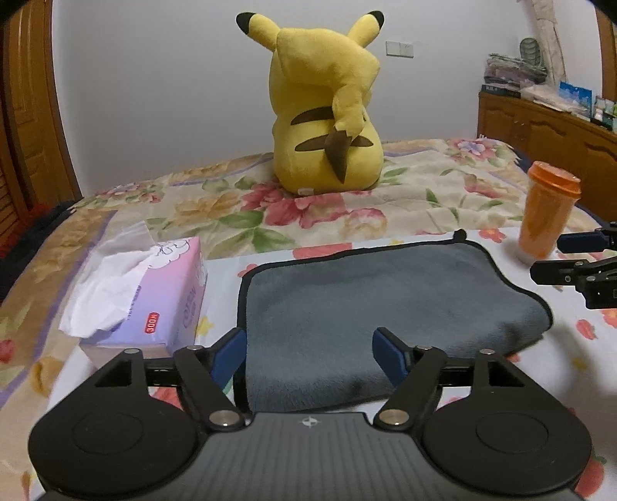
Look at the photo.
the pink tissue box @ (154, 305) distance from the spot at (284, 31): 499 millimeters
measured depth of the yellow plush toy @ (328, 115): 483 millimeters
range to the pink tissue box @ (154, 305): 208 millimeters
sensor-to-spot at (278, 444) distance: 51 millimeters
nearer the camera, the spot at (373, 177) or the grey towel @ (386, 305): the grey towel @ (386, 305)
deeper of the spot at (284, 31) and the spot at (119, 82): the spot at (119, 82)
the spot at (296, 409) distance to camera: 183 millimeters
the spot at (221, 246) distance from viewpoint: 428 millimeters
